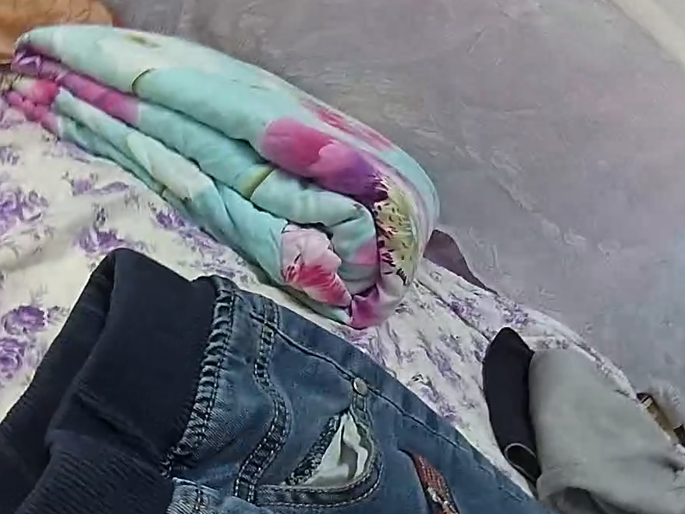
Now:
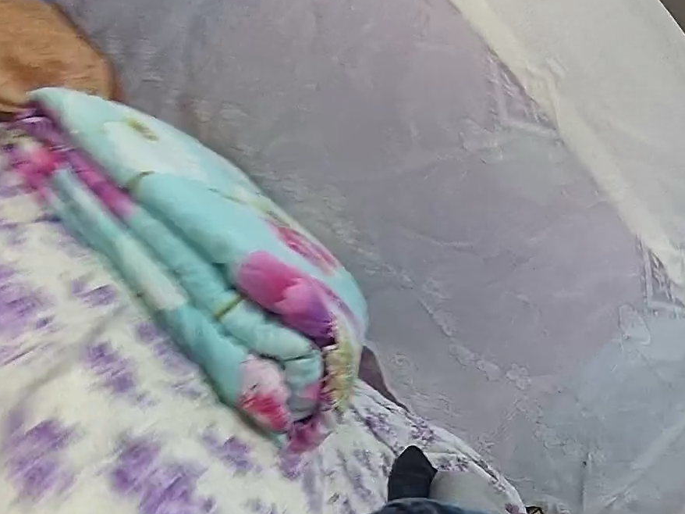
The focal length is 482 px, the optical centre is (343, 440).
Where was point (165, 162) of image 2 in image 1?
[171, 62]
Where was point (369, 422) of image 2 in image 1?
[455, 307]
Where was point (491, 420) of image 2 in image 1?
[589, 299]
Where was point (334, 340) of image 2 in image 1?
[384, 194]
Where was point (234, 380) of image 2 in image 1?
[273, 253]
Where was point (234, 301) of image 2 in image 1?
[264, 173]
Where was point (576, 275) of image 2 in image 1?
[655, 137]
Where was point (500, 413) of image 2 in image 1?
[597, 290]
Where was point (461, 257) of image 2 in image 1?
[528, 126]
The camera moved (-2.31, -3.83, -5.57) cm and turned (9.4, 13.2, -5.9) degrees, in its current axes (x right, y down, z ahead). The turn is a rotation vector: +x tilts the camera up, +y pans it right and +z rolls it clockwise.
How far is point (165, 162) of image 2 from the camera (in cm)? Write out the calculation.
Match in image 1: (171, 62)
Lens distortion: too large to triangulate
Depth by eye ~ 35.6 cm
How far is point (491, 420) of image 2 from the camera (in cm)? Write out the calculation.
Match in image 1: (589, 299)
Lens distortion: too large to triangulate
Depth by eye ~ 83.4 cm
